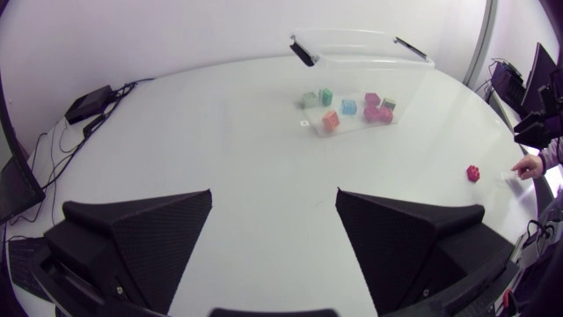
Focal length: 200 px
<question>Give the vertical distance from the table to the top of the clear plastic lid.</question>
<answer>It reaches 7.1 inches.</answer>
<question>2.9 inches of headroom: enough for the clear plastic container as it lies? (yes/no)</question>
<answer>No</answer>
